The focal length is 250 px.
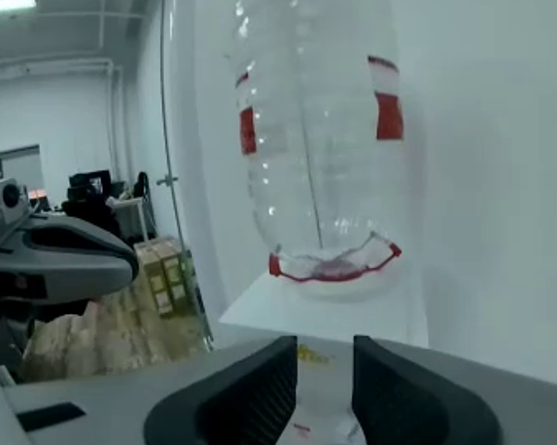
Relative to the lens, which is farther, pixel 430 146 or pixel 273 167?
pixel 430 146

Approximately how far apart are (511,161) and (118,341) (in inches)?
85.24

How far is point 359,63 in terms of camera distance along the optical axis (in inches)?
9.60

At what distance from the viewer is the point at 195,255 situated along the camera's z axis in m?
0.801

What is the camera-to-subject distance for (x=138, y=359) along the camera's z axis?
1.385 m

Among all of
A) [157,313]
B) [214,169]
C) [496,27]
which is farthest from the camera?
[157,313]

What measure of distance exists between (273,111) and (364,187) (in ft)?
0.482

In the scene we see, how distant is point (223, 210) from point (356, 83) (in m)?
0.644

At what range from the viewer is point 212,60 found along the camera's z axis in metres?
0.716

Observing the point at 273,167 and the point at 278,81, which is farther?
the point at 273,167

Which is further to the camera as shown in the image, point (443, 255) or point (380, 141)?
point (443, 255)

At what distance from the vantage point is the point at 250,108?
29.8 cm

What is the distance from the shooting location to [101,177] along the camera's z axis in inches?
127.53

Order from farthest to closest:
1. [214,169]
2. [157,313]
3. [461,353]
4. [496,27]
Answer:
[157,313] → [214,169] → [461,353] → [496,27]

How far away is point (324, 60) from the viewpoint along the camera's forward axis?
247 mm

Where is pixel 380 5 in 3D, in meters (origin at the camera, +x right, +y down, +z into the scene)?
(0.120, -0.281, 0.241)

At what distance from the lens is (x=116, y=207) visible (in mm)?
3139

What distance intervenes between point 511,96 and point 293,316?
1.568 feet

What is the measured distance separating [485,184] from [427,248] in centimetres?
17.1

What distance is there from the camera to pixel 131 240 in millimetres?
3516

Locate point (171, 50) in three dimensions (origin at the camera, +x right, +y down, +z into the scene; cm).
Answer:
(-33.7, -50.3, 64.8)

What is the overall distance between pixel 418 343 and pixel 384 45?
1.210 ft

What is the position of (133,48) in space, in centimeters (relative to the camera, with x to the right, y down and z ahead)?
(-234.5, -261.4, 323.3)
